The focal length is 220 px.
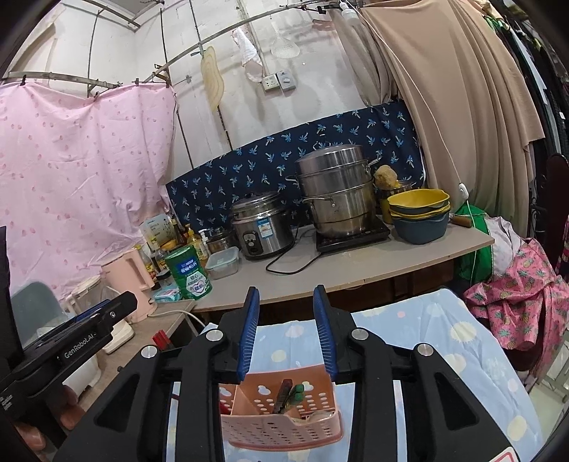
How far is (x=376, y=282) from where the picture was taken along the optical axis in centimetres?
69.9

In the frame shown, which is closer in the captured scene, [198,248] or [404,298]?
[404,298]

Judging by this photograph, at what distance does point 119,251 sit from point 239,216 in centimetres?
59.9

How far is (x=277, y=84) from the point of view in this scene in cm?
99.8

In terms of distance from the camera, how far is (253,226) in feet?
2.924

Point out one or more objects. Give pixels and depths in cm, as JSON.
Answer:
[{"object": "basket", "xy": [280, 423], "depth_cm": 17.9}]

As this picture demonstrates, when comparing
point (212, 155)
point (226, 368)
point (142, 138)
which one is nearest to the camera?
point (226, 368)

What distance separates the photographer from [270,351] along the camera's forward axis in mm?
444

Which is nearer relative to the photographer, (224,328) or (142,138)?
(224,328)

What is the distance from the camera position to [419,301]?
44.4cm

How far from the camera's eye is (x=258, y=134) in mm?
1136

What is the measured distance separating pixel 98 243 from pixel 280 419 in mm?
947

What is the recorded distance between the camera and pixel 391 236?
774 mm

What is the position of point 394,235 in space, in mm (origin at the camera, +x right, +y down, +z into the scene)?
(413, -12, 770)

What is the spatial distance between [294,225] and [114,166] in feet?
3.412

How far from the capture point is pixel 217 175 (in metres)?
1.137

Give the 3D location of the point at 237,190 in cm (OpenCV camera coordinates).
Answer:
(-26.4, -26.1, 115.2)

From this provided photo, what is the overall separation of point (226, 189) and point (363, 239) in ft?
2.549
